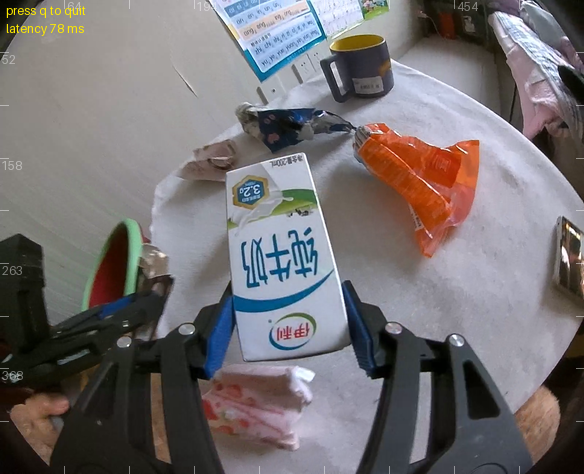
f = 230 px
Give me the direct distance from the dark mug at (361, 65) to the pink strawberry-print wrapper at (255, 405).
About 37.8 centimeters
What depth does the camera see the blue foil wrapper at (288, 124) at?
About 24.9 centimeters
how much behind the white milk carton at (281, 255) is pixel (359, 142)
About 6.7 centimeters
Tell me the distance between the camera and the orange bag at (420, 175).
About 15.4 centimeters
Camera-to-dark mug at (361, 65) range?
About 22.8 centimeters
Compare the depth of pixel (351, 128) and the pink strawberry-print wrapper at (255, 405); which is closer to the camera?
The pink strawberry-print wrapper at (255, 405)
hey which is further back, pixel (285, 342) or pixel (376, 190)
Pixel (376, 190)
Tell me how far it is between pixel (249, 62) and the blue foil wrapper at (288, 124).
About 47.6 centimeters
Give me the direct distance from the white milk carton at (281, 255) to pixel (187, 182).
About 31.0 centimeters
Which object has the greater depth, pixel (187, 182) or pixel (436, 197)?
Pixel (187, 182)
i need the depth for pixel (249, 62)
About 52.4 centimeters
